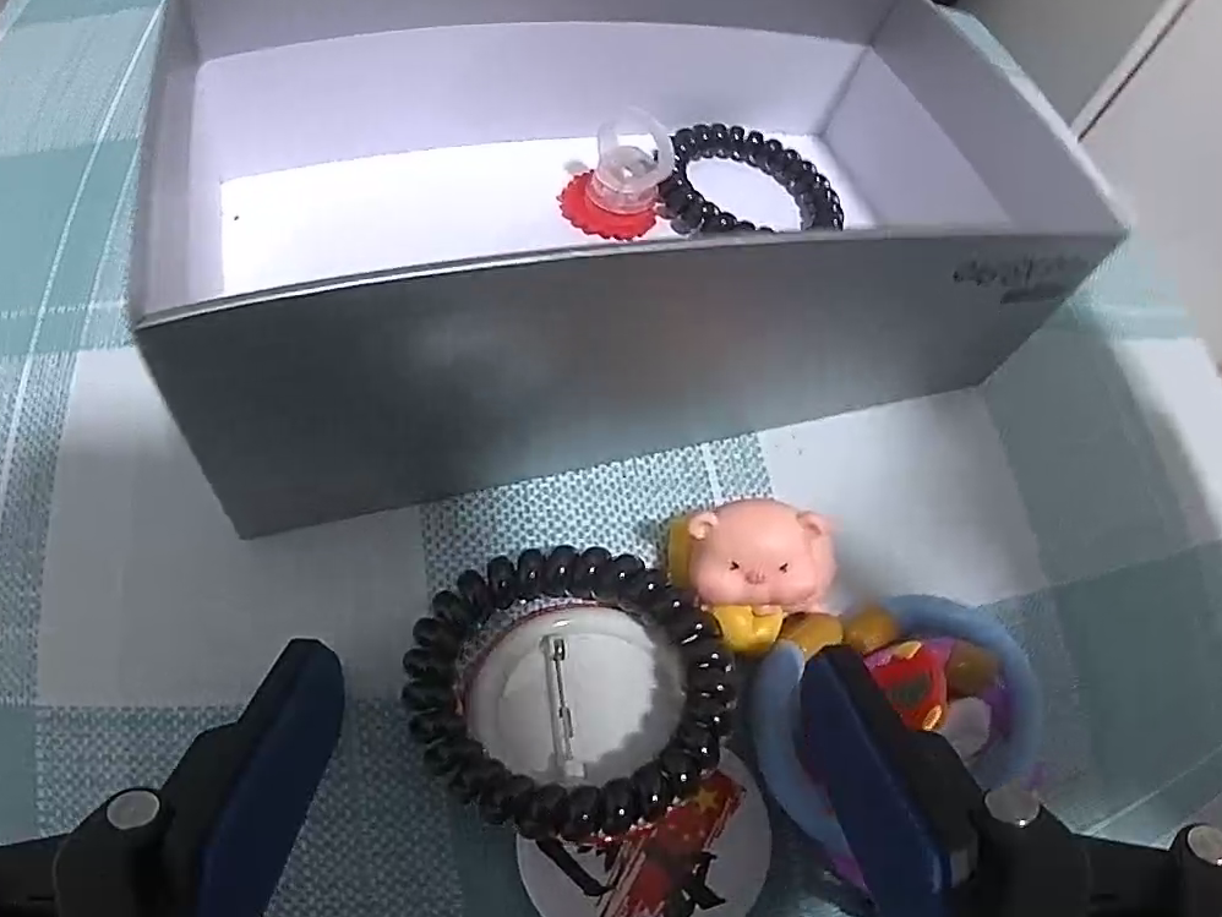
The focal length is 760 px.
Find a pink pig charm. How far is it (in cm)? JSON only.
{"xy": [756, 552], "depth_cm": 12.3}
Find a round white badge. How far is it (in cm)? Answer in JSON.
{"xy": [661, 895], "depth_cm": 10.6}
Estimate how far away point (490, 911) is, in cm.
10.8
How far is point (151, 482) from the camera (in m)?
0.129
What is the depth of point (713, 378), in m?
0.128
